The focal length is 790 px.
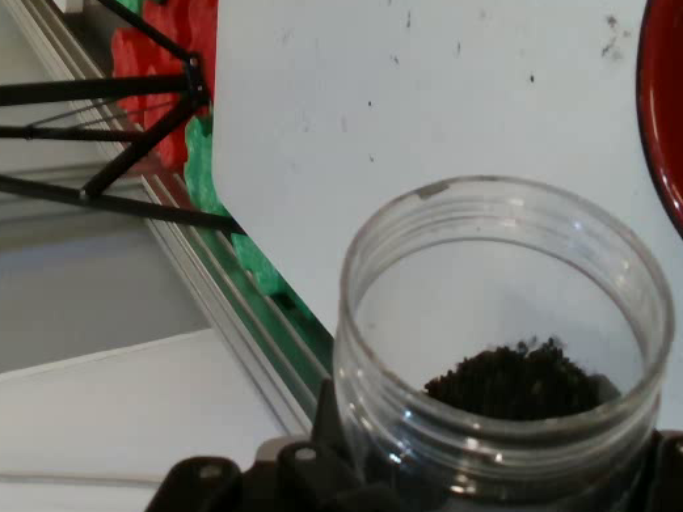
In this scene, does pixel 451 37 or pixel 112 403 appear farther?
pixel 112 403

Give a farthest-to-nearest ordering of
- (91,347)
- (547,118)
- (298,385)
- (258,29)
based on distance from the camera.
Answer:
1. (91,347)
2. (298,385)
3. (258,29)
4. (547,118)

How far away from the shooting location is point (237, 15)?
659 millimetres

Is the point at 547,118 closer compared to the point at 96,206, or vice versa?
the point at 547,118

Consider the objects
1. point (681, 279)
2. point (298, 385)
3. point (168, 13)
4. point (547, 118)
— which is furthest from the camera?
point (168, 13)

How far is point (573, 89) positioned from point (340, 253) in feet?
0.81

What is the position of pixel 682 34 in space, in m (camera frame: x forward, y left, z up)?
(0.256, -0.106, 0.069)

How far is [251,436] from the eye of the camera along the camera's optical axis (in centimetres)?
76.3

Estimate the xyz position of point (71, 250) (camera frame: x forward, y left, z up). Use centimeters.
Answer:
(99.4, 34.0, 0.7)

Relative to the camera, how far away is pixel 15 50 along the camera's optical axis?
5.105 feet

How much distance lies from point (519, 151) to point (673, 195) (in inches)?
5.87

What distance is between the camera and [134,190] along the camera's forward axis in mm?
1059

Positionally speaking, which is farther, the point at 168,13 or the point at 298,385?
the point at 168,13

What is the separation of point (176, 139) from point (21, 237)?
0.23 metres

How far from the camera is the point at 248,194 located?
0.70 metres

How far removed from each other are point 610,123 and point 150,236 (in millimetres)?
784

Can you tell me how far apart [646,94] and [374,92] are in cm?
26.1

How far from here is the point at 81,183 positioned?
3.364 feet

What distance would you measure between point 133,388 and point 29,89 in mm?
315

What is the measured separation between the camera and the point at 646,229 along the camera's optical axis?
1.130 feet

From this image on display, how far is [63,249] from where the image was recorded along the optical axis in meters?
0.99

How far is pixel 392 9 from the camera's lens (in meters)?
0.47

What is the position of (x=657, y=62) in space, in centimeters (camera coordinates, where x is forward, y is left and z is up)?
(25.7, -9.9, 6.1)
